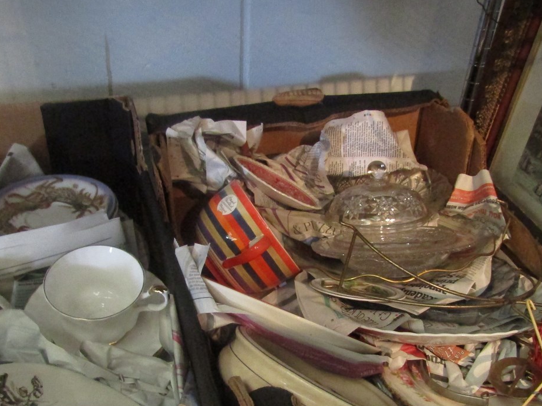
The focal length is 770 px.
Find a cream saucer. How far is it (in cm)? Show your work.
Position in the image: (71, 341)
Endpoints: (23, 311), (169, 338)
Span in pixels = √((169 - 23)² + (338 - 311)²) = 148 px
Actual span ≈ 15.9 cm
Depth = focal length · actual span / span in pixels = 770 · 15.9 / 148 = 82.7 cm
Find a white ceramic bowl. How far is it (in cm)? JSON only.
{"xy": [320, 399], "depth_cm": 72.4}
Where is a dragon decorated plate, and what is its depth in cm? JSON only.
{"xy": [43, 203], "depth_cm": 92.8}
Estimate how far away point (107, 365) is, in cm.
81.0
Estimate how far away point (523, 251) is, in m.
0.989
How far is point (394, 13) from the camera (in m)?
1.104
